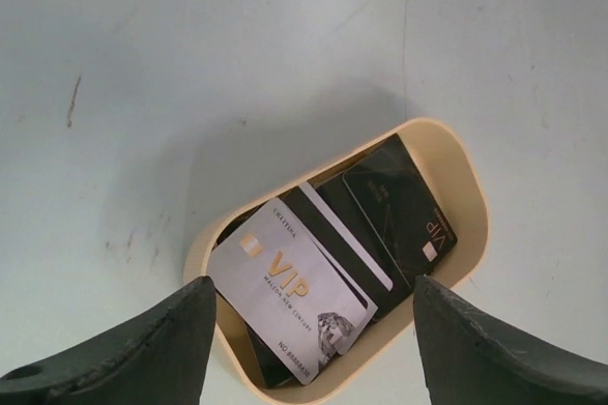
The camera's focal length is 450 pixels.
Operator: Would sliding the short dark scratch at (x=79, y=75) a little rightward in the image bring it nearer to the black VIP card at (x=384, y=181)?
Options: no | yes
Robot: yes
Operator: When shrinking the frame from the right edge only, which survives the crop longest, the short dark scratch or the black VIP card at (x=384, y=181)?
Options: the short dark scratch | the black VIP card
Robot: the short dark scratch
